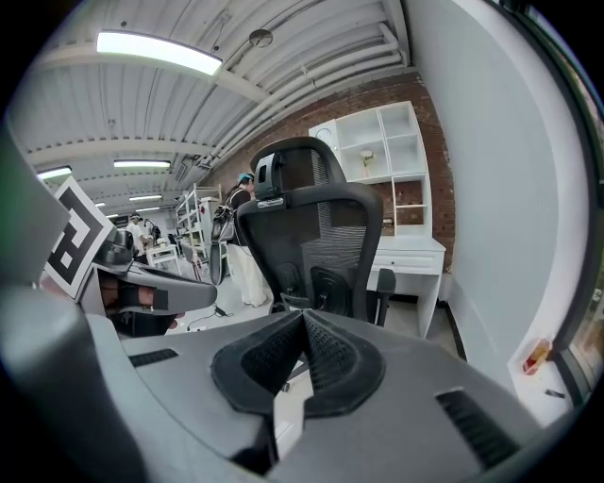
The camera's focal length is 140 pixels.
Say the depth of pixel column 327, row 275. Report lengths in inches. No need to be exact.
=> Maybe 18in.
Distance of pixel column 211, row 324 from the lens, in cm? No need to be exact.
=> Roughly 123cm.
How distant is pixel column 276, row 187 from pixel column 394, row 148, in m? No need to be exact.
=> Close to 1.39m.
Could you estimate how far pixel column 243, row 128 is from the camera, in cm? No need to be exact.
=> Maybe 190cm.
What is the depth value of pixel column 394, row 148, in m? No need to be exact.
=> That's 1.08m.
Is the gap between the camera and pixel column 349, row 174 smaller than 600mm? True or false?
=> false
